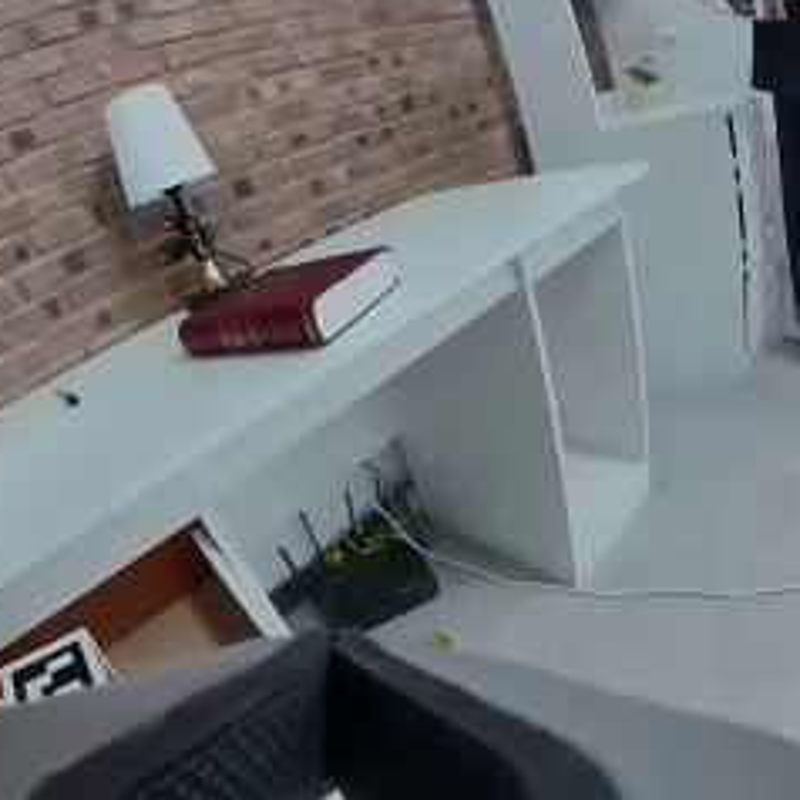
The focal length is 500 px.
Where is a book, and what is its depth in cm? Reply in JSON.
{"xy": [300, 307], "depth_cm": 45.8}
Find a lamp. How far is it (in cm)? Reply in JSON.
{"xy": [159, 152], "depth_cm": 73.8}
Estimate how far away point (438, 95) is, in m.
1.254
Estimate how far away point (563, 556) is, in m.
0.911
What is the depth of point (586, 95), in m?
1.176
